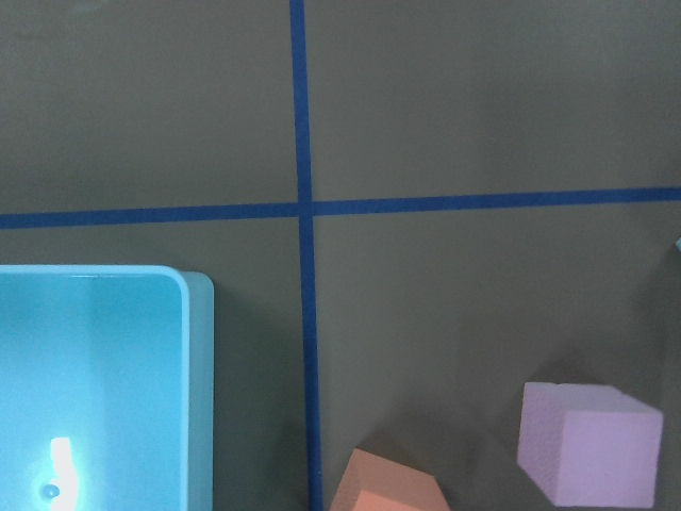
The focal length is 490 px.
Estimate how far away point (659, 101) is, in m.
0.357
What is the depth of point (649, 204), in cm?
35.9
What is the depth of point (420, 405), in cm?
35.7
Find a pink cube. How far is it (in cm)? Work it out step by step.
Location: (590, 439)
Opposite edges: (519, 439), (658, 453)
Apparent span = sqrt((658 - 519)^2 + (453 - 439)^2) = 140 px
Real span: about 8.8 cm
Distance from the camera = focal length * real span / apparent span = 490 * 8.8 / 140 = 30.8 cm
